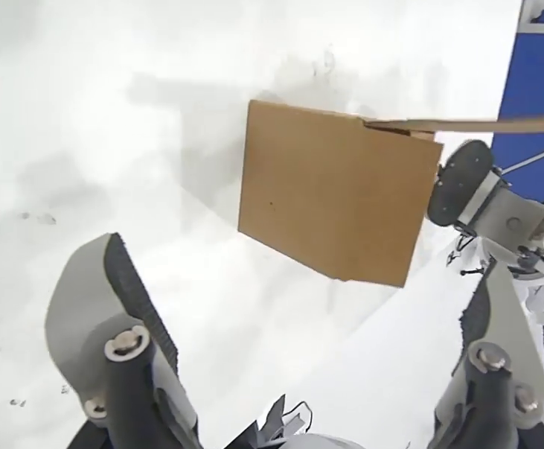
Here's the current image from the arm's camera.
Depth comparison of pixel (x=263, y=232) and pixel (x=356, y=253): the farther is pixel (x=263, y=232).
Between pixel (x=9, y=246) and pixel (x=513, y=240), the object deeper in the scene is pixel (x=513, y=240).
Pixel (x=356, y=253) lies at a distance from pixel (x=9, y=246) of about 153 mm.
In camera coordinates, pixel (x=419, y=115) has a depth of 354 mm.
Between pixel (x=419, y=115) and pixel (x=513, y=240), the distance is 169 mm.
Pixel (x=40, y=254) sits 161 mm from the camera.
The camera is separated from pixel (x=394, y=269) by 173 mm.
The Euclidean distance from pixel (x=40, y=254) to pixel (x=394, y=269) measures 162 mm.
